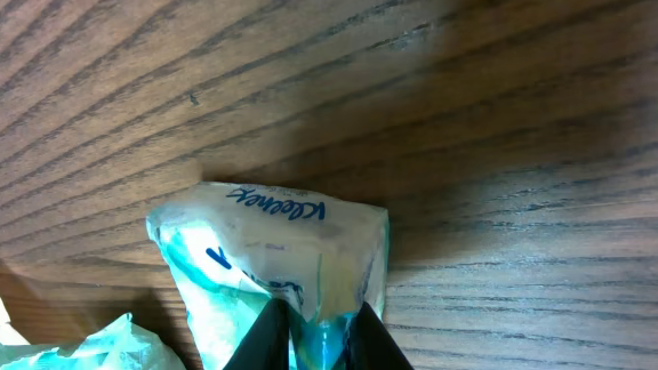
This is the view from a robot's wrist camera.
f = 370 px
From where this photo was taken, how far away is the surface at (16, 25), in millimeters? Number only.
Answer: 97
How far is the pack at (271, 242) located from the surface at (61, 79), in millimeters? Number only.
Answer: 77
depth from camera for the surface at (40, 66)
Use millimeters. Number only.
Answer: 101
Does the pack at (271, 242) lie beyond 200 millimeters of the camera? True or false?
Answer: false
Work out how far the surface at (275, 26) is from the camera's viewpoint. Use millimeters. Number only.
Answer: 75
